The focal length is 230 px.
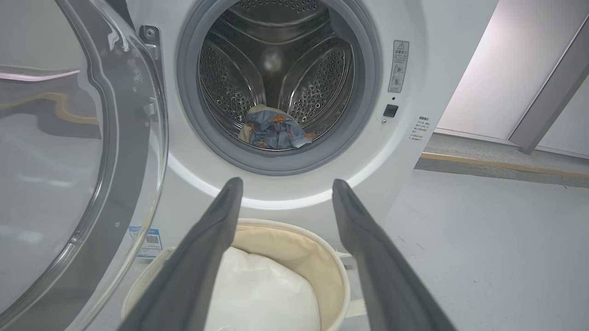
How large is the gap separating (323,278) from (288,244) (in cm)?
10.3

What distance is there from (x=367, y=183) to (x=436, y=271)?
48.7 cm

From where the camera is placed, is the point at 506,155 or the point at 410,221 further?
the point at 506,155

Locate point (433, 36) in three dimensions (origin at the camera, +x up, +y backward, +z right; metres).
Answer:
(0.188, -0.336, 0.211)

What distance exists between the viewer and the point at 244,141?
520 mm

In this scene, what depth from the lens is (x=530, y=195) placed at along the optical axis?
48.29 inches

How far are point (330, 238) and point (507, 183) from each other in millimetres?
1379

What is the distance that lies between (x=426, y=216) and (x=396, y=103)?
731mm

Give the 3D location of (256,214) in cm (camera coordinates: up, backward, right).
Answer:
(-12.3, -50.6, -8.5)

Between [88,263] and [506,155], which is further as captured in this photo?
[506,155]

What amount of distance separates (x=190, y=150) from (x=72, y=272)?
237 millimetres

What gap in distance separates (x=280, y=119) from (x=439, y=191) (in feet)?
3.297

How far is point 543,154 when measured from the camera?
1.583 m

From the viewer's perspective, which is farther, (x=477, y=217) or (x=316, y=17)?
(x=477, y=217)

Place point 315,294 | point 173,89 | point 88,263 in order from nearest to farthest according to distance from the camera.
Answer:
point 88,263, point 173,89, point 315,294

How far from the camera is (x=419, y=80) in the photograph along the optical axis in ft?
1.246

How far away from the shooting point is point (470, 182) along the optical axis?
4.088 feet

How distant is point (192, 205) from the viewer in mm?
472

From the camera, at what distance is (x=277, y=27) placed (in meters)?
0.600

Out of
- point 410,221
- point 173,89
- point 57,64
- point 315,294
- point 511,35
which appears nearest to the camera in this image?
point 57,64

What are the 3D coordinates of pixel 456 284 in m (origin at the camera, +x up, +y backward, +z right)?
(-0.385, -0.681, 0.500)

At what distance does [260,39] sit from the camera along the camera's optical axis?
2.030 feet

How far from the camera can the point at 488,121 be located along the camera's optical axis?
5.195ft
